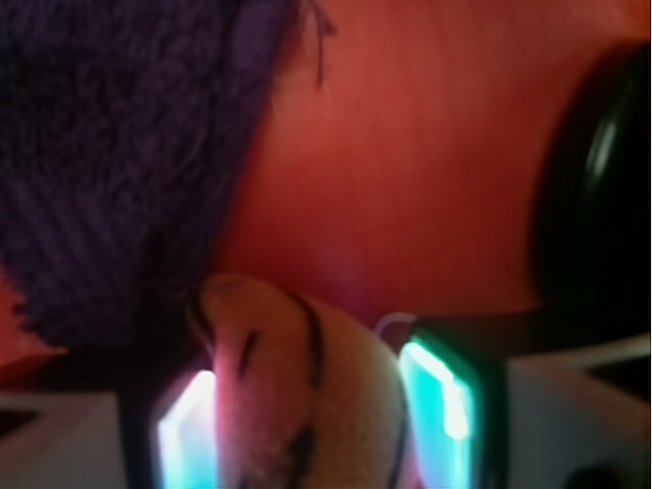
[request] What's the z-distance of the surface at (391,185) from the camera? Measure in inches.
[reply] 2.6 inches
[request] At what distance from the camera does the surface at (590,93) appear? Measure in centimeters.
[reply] 6.3 centimeters
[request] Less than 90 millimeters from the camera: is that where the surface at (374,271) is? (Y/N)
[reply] Y
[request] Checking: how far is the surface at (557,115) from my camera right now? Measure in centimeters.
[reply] 6.4 centimeters
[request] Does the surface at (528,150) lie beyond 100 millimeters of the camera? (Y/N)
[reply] N
